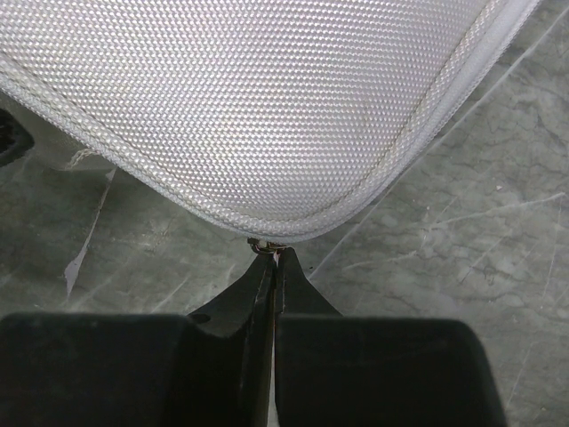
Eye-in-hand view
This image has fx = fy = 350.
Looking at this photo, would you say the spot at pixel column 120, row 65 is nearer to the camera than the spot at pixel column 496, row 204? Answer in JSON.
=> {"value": true}
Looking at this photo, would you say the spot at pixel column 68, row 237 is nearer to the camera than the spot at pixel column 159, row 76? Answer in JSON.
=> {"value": false}
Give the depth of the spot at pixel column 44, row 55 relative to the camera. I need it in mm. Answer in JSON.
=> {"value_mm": 88}
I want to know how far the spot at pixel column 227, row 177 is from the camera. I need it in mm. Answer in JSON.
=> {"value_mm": 97}
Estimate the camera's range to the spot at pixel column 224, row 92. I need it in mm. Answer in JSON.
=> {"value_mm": 93}
